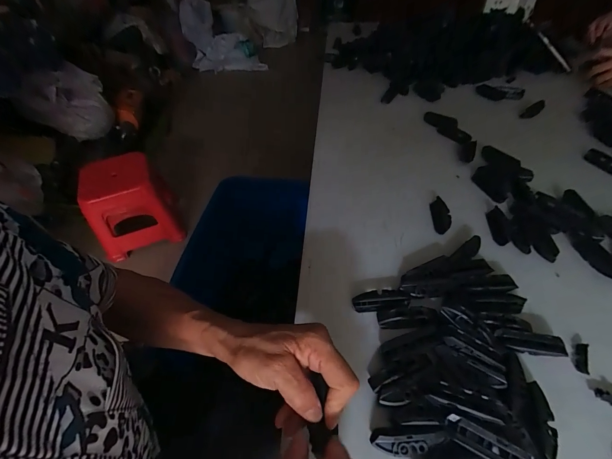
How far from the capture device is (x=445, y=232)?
461mm

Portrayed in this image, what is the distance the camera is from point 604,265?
413 millimetres

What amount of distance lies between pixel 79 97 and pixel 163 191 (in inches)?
23.59

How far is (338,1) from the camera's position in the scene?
2.374 meters

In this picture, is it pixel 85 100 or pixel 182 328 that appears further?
pixel 85 100

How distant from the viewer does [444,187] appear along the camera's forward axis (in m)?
0.531

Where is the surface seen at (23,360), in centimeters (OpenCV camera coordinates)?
(-17.4, 8.1, 18.9)

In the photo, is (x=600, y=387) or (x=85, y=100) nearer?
(x=600, y=387)

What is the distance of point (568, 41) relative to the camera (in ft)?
2.945

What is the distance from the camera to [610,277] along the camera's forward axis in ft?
1.310

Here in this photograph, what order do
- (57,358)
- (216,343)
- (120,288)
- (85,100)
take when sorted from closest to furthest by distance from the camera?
(57,358) < (216,343) < (120,288) < (85,100)

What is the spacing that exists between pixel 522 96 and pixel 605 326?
1.846 ft

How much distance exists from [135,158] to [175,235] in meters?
0.320

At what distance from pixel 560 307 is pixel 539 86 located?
0.657 m

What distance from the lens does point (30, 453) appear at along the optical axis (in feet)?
0.582

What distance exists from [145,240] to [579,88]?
139.8cm

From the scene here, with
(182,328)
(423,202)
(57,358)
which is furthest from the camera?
(423,202)

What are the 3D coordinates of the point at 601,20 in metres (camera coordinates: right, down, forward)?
(0.756, -0.534, 0.785)

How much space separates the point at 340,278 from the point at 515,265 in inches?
9.47

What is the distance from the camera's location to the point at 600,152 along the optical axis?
560 mm

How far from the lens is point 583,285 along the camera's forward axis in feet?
1.307

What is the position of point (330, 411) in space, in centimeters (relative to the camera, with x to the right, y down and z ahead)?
(1.9, 14.0, 23.6)

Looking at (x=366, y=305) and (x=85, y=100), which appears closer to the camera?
(x=366, y=305)
